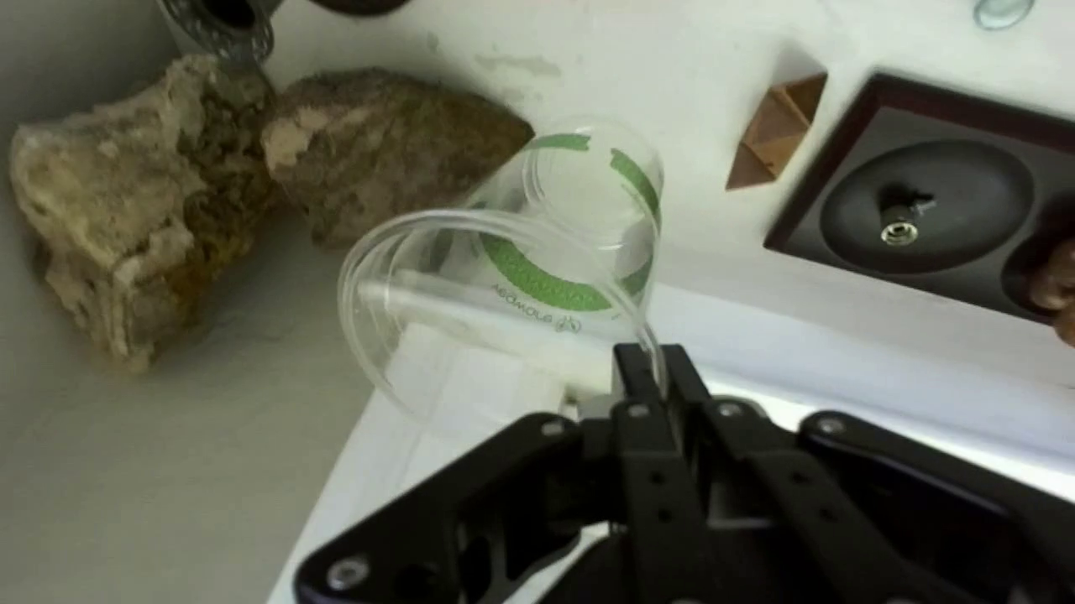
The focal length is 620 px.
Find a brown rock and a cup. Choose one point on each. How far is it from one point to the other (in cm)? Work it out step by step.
Brown rock: at (382, 150), depth ≈ 30.3 cm
Cup: at (542, 278), depth ≈ 17.4 cm
Offset in the image plane ≈ 10.4 cm
Depth offset = 30.3 − 17.4 = 12.9 cm
Total distance = √(offset in the image plane² + depth offset²) = √(10.4² + 12.9²) = 16.6 cm
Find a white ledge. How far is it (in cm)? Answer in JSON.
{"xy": [694, 51], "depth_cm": 27.4}
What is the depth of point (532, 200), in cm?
17.7
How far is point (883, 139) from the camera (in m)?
0.272
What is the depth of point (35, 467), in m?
0.329
